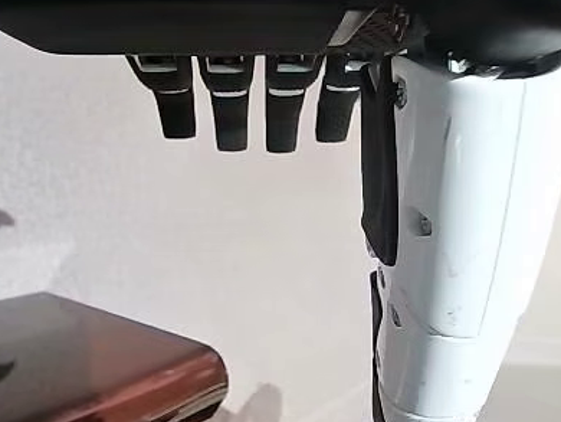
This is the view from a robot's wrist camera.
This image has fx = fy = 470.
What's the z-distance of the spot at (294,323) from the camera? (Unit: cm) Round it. Around 102 cm.
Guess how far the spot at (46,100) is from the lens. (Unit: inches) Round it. Around 25 in.
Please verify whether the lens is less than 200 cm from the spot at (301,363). Yes.
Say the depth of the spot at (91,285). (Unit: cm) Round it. It's roughly 68 cm from the lens.
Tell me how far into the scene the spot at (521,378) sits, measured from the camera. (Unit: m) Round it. 1.49 m, roughly.
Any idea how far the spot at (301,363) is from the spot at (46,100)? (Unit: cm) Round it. Looks like 73 cm.
